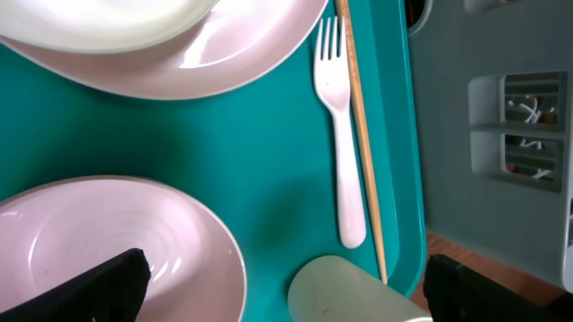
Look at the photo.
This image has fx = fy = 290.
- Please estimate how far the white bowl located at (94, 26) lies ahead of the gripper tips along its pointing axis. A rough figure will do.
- The white bowl located at (94, 26) is 0.08 m ahead.
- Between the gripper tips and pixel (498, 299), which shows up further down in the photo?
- In the photo, pixel (498, 299) appears further down.
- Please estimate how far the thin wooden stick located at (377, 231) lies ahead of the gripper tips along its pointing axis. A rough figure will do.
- The thin wooden stick located at (377, 231) is 0.11 m ahead.
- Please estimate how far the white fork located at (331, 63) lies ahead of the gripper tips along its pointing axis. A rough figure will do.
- The white fork located at (331, 63) is 0.12 m ahead.
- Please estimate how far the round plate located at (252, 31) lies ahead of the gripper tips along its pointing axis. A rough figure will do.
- The round plate located at (252, 31) is 0.11 m ahead.
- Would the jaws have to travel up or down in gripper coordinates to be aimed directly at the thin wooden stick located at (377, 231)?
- In the gripper frame, the vertical direction toward the thin wooden stick located at (377, 231) is down.
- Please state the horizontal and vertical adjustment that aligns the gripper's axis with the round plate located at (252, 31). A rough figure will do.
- The in-plane displacement from the gripper axis to the round plate located at (252, 31) amounts to 0.02 m left and 0.07 m up.
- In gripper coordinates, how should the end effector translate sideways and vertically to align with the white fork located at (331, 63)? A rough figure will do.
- The alignment correction needed for the white fork located at (331, 63) in gripper coordinates is 0.03 m right and 0.05 m up.
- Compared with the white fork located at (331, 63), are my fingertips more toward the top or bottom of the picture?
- The fingertips are closer to the bottom edge than the white fork located at (331, 63).
